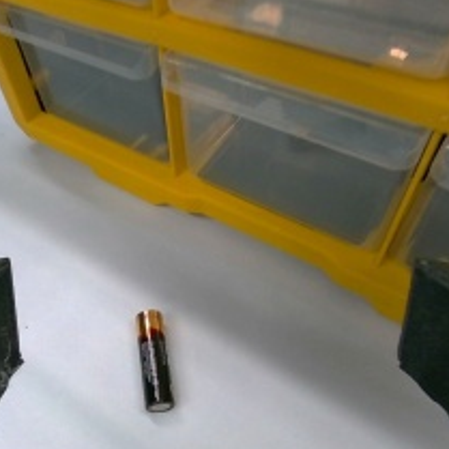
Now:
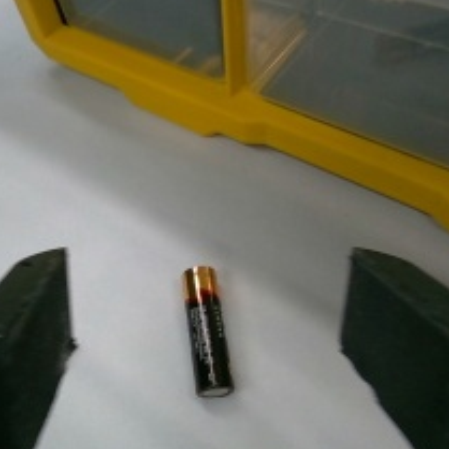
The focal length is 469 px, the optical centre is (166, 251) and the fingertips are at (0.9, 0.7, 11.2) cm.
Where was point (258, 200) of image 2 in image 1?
[197, 258]
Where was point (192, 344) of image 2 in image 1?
[142, 370]
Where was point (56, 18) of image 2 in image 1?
[36, 106]
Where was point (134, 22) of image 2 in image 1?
[100, 115]
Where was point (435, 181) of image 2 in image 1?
[323, 245]
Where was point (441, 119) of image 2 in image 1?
[325, 200]
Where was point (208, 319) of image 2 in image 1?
[155, 351]
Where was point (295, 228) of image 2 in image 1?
[225, 281]
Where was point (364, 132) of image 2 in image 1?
[273, 207]
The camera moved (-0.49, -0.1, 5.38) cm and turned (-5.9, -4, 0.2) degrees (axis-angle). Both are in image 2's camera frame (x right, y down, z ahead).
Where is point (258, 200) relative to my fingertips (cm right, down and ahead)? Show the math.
In image 1: (197, 258)
Lens distortion: small
With the camera's turn undone = (197, 258) rotated by (5.9, 4, -0.2) degrees = (230, 209)
Shift in x = 230 − 258 = -28 px
Pixels from centre = 230 − 166 = 64 px
Depth = (focal length × move right − pixels from centre × move ahead) ÷ shift = (469 × (-0.49) − 64 × 5.38) ÷ (-28) = (-229.81 − 344.32) ÷ (-28) = -574.13 ÷ (-28) = 20.5 cm
Right of the camera = (x − centre x) × depth ÷ focal length = (258 − 166) × 20.5 ÷ 469 = 4.0 cm
Down from the camera = (y − centre y) × depth ÷ focal length = (200 − 251) × 20.5 ÷ 469 = -2.2 cm
From the fingertips = (right, down, depth) − fingertips = (4.0, -2.2, 20.5) − (0.9, 0.7, 11.2) = (3.1, -2.9, 9.3) cm
Between the fingers? no
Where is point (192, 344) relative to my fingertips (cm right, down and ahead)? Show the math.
In image 1: (142, 370)
Lens distortion: small
With the camera's turn undone = (142, 370) rotated by (5.9, 4, -0.2) degrees = (175, 320)
Shift in y = 320 − 344 = -24 px
Pixels from centre = 320 − 251 = 69 px
Depth = (focal length × move down − pixels from centre × move ahead) ÷ shift = (469 × (-0.1) − 69 × 5.38) ÷ (-24) = (-46.9 − 371.22) ÷ (-24) = -418.12 ÷ (-24) = 17.4 cm
Right of the camera = (x − centre x) × depth ÷ focal length = (192 − 166) × 17.4 ÷ 469 = 1.0 cm
Down from the camera = (y − centre y) × depth ÷ focal length = (344 − 251) × 17.4 ÷ 469 = 3.5 cm
From the fingertips = (right, down, depth) − fingertips = (1.0, 3.5, 17.4) − (0.9, 0.7, 11.2) = (0.1, 2.8, 6.2) cm
Between the fingers? no
